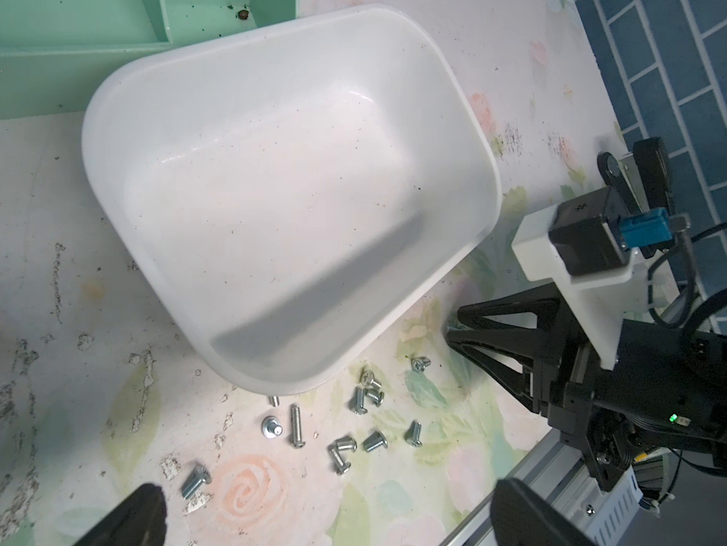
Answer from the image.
Measured from the camera, the slotted organiser at (62, 9) is 17 cm away.
Relative to the camera, the shallow plastic storage box at (276, 201) sits at a depth of 24 cm.
Measured from the camera, pixel (175, 105) is 18 cm away.
Pixel (320, 126) is at a depth of 27 cm.
